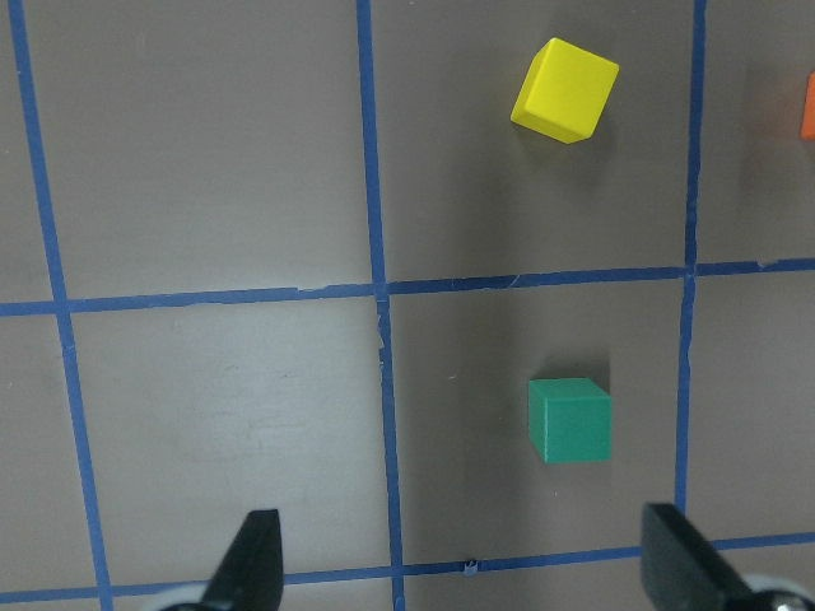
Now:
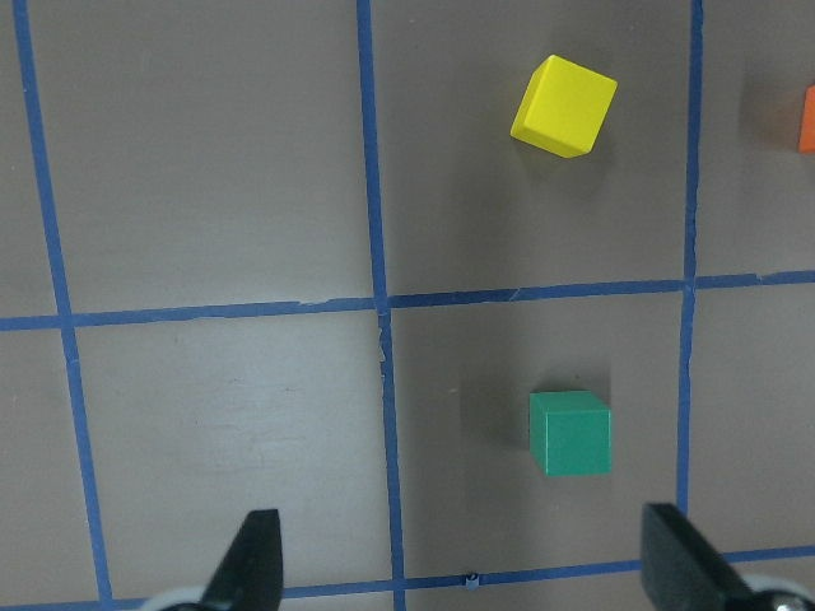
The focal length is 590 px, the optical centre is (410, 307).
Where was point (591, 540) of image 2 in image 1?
[589, 527]
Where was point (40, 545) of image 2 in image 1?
[37, 532]
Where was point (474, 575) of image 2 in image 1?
[472, 562]
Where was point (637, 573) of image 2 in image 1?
[636, 561]
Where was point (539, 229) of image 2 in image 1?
[539, 216]
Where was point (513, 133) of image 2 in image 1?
[514, 117]
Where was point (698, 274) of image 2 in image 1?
[699, 261]
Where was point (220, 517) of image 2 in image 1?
[219, 504]
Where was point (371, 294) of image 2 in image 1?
[369, 280]
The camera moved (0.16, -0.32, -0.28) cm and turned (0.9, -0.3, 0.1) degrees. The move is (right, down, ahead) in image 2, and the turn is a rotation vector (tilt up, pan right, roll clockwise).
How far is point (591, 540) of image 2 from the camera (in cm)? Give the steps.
Same point in image 1: (589, 527)
Lens distortion: small
Without the rotation = (589, 527) rotated by (-0.9, 0.3, -0.1) degrees = (594, 538)
Shift in x = 594 − 591 = 3 px, too small to triangulate
Depth ≈ 49.5 cm
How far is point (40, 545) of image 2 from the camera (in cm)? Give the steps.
Same point in image 1: (37, 532)
Lens distortion: small
Without the rotation = (37, 532) rotated by (-0.9, 0.3, -0.1) degrees = (39, 543)
Shift in y = 543 − 545 = -2 px, too small to triangulate
Depth ≈ 47.3 cm
